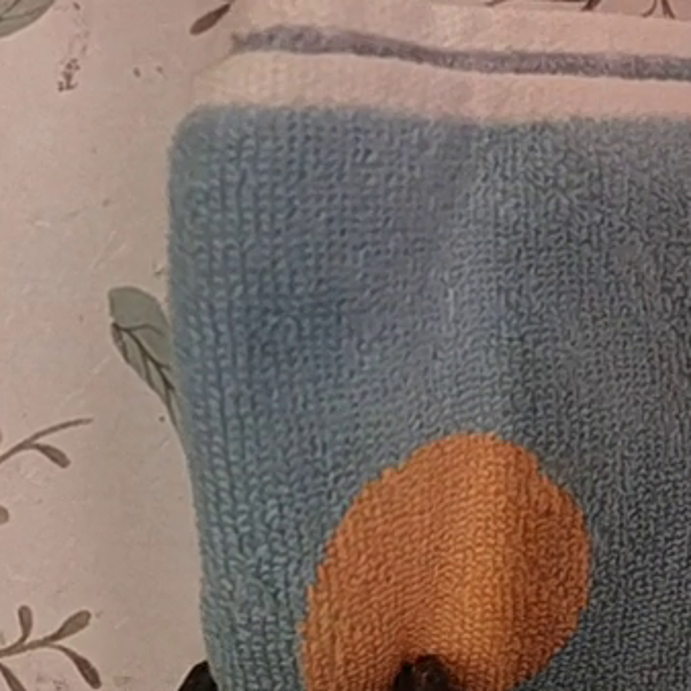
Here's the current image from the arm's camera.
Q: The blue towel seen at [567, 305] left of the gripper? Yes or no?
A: No.
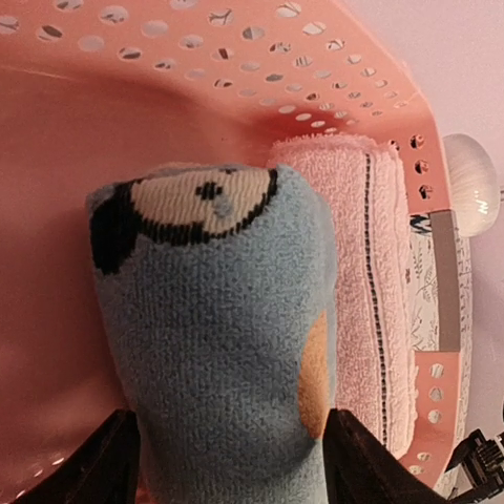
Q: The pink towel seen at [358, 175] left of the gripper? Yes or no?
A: No.
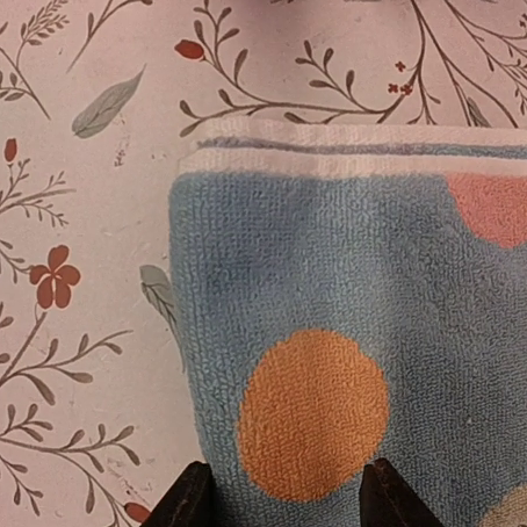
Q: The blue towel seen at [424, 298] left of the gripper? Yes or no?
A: No.
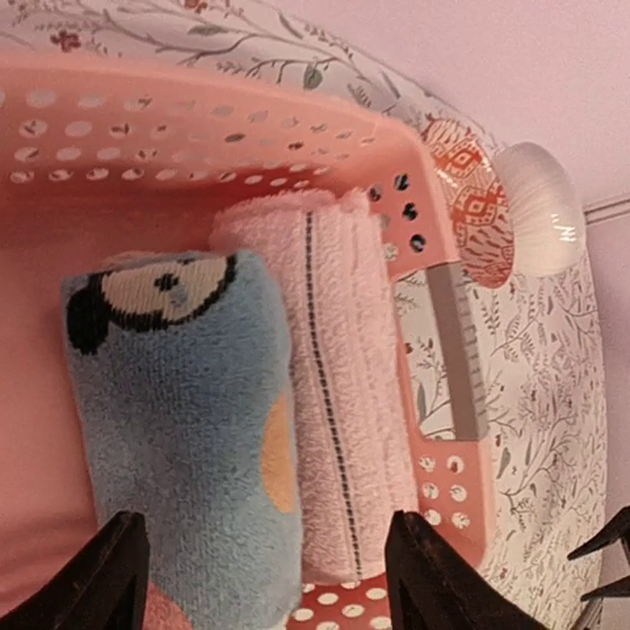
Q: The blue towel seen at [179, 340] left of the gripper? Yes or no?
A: Yes.
